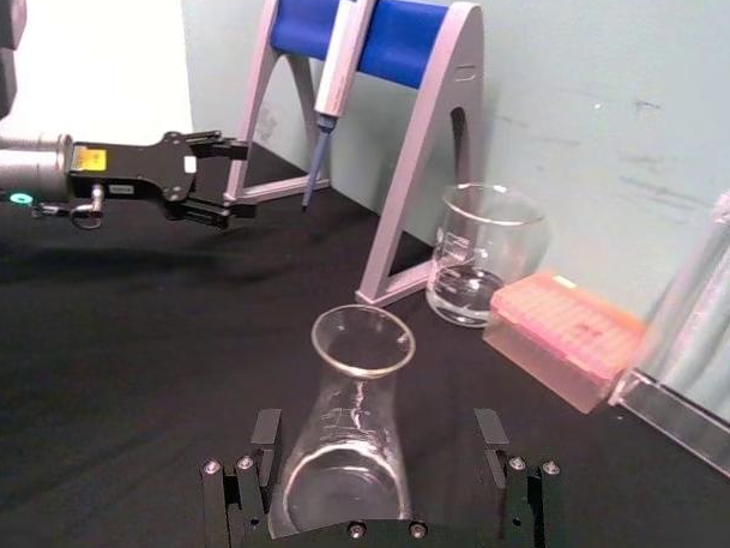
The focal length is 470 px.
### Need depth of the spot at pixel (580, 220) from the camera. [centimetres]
44.2 centimetres

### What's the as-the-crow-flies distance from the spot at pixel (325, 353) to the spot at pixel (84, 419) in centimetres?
22.0 centimetres

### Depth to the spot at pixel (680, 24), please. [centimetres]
34.2 centimetres

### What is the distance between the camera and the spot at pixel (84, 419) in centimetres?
32.2 centimetres

